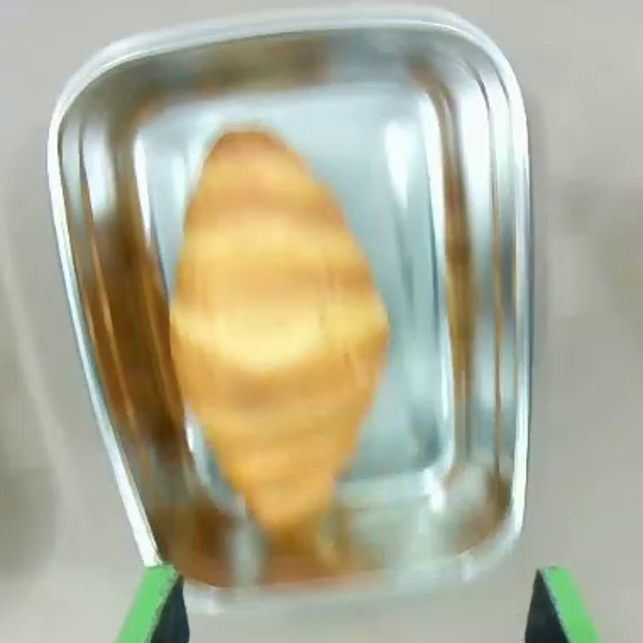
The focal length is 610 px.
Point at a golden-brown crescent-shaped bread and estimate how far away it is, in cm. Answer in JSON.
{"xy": [276, 313], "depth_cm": 16.9}
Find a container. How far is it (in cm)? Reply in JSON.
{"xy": [396, 100], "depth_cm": 18.6}
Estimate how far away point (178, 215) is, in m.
0.197
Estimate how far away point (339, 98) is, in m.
0.186
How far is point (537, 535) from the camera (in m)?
0.271
